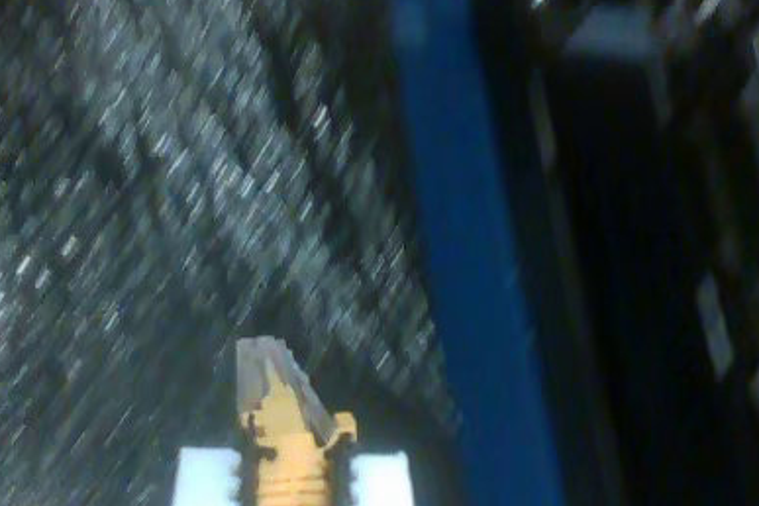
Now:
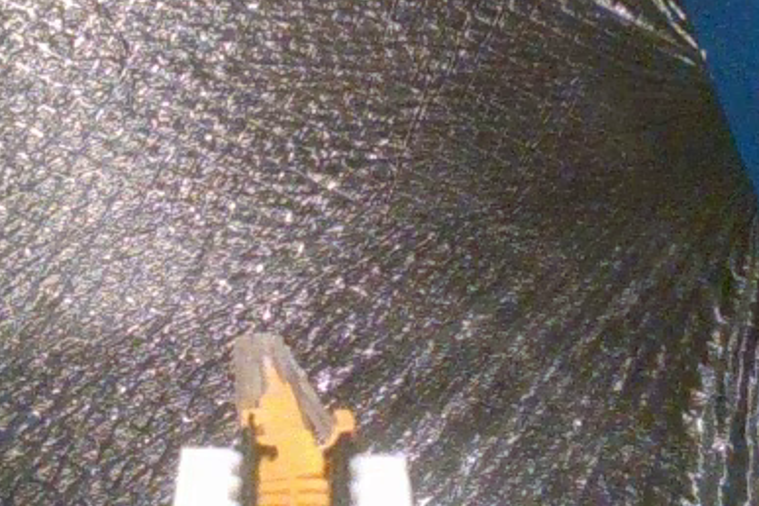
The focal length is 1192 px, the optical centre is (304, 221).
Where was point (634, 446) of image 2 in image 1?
out of view
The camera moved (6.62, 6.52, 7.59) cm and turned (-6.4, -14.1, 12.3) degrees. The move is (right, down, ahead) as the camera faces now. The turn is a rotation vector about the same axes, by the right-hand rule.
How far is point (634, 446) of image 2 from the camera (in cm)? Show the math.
Same point in image 1: out of view, so can't triangulate
Estimated depth ≈ 39.2 cm
